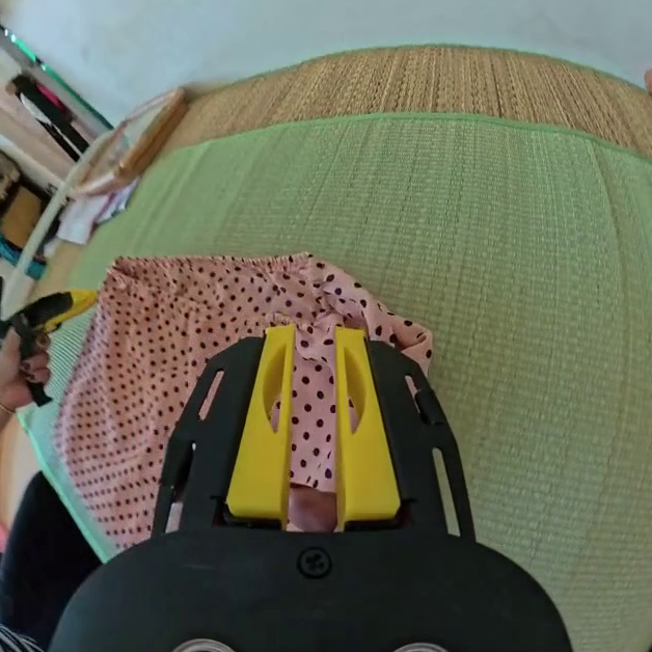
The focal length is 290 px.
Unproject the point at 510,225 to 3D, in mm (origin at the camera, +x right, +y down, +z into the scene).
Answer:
(192, -106, 260)

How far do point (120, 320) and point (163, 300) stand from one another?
0.086 metres

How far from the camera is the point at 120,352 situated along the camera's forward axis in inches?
13.96

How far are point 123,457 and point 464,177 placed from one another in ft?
1.779

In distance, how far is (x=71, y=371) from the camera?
0.428 meters

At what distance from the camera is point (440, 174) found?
30.7 cm

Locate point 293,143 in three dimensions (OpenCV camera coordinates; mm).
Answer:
(-50, -292, 414)

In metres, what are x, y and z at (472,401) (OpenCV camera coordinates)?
(0.123, 0.061, 0.220)

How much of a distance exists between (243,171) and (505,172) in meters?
0.386

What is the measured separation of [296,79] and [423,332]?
2.083 ft

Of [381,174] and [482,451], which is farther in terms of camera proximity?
[381,174]

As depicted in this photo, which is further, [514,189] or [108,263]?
[108,263]

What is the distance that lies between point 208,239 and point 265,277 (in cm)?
16.5

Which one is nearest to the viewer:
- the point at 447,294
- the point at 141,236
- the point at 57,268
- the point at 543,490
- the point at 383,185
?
the point at 543,490

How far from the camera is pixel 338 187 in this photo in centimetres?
34.8

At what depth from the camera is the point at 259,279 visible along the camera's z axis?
1.017 feet

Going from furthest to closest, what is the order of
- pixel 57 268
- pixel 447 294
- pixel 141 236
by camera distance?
pixel 57 268 → pixel 141 236 → pixel 447 294

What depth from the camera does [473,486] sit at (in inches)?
7.67

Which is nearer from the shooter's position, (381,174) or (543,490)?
(543,490)

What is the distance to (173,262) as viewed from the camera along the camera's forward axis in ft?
1.198

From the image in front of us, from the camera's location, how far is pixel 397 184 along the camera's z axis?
1.055 feet

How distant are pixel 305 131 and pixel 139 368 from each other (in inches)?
17.25

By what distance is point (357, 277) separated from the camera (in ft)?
0.969
